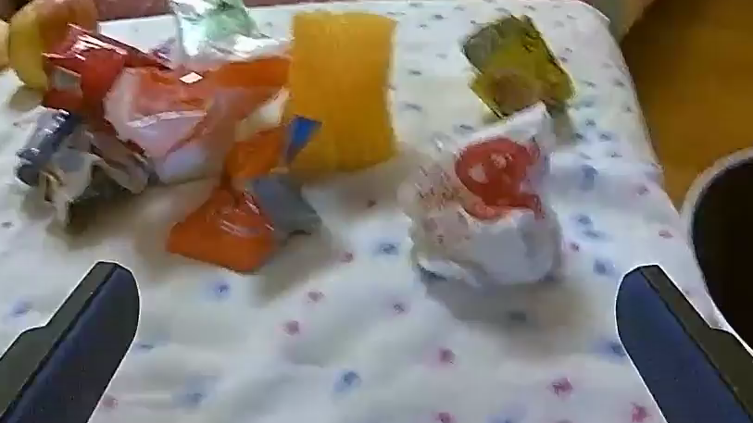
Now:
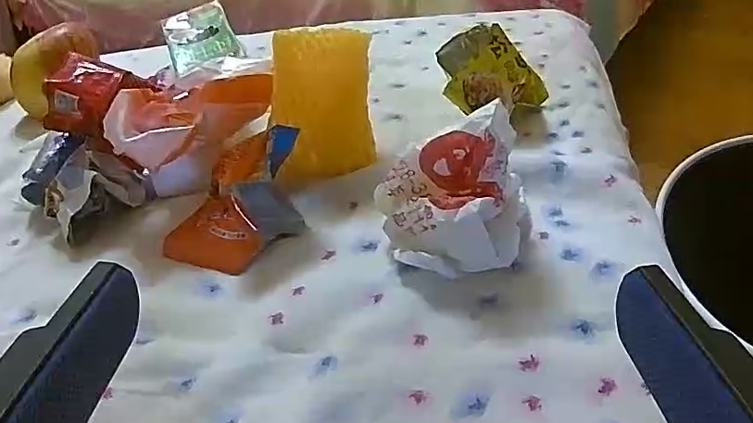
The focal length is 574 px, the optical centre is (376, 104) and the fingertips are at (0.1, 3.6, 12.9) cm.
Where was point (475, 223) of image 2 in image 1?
[513, 236]
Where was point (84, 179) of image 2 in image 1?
[84, 162]
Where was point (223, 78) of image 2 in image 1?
[238, 60]
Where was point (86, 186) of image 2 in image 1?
[86, 170]
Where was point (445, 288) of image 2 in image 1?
[473, 300]
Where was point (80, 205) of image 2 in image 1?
[79, 191]
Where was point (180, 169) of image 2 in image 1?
[187, 156]
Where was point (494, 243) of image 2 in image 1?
[530, 257]
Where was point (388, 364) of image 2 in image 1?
[415, 383]
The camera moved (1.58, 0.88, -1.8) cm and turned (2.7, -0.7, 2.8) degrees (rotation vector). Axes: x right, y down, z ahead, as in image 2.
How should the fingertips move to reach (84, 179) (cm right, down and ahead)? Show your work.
Match in image 1: (84, 162)
Lens distortion: large, but it has little effect on this depth
Without the rotation = (84, 162) rotated by (-2.7, 0.7, -2.8) degrees = (95, 203)
Shift in y = 203 - 179 = 24 px
Pixels from centre = 203 - 104 = 99 px
Depth = (focal length · move down - pixels from centre · move ahead) / shift = (574 · 0.88 - 99 · (-1.8)) / 24 = (505.12 - (-178.2)) / 24 = 683.32 / 24 = 28.5 cm
Right of the camera ≈ -16.0 cm
Down from the camera ≈ 4.1 cm
Offset = (right, down, depth) - fingertips = (-16.0, 4.1, 28.5) - (0.1, 3.6, 12.9) = (-16.1, 0.5, 15.6) cm
Between the fingers? no
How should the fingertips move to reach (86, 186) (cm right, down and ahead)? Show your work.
Match in image 1: (86, 170)
Lens distortion: large, but it has little effect on this depth
Without the rotation = (86, 170) rotated by (-2.7, 0.7, -2.8) degrees = (97, 211)
Shift in y = 211 - 186 = 25 px
Pixels from centre = 211 - 104 = 107 px
Depth = (focal length · move down - pixels from centre · move ahead) / shift = (574 · 0.88 - 107 · (-1.8)) / 25 = (505.12 - (-192.6)) / 25 = 697.72 / 25 = 27.9 cm
Right of the camera ≈ -15.6 cm
Down from the camera ≈ 4.4 cm
Offset = (right, down, depth) - fingertips = (-15.6, 4.4, 27.9) - (0.1, 3.6, 12.9) = (-15.7, 0.8, 15.0) cm
Between the fingers? no
